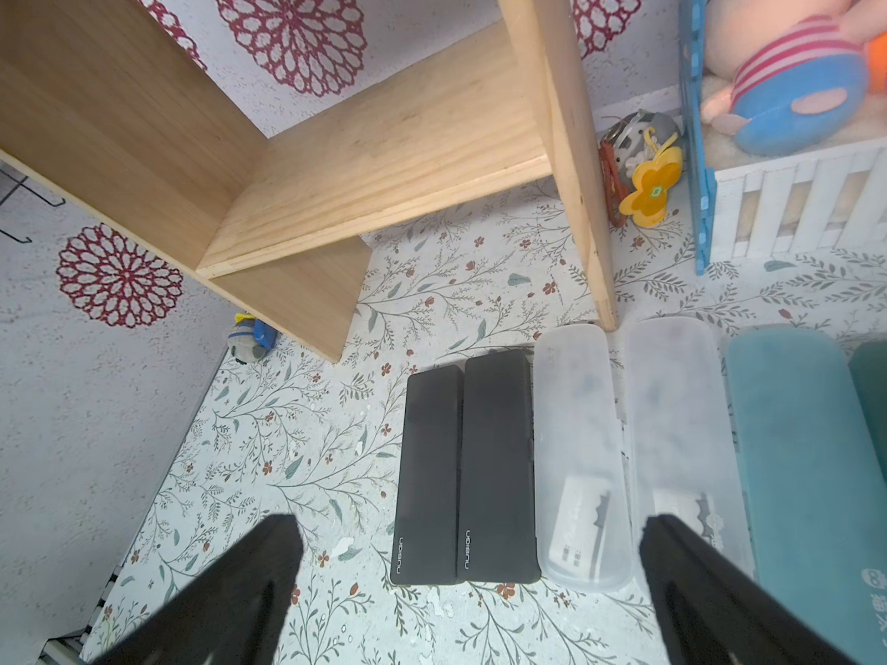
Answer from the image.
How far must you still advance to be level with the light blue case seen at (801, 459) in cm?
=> 14.0
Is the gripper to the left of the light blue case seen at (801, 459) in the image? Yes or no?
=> yes
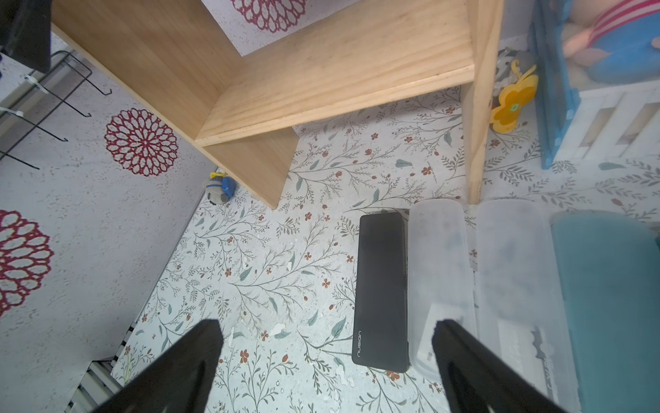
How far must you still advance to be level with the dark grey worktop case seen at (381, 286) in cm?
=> 17.9
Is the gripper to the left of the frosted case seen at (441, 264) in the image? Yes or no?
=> yes
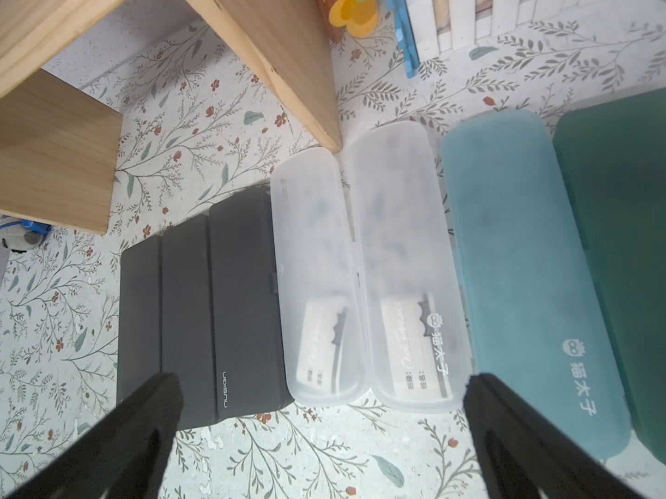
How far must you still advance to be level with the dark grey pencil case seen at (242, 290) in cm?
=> 18.6
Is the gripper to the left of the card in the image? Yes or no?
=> yes
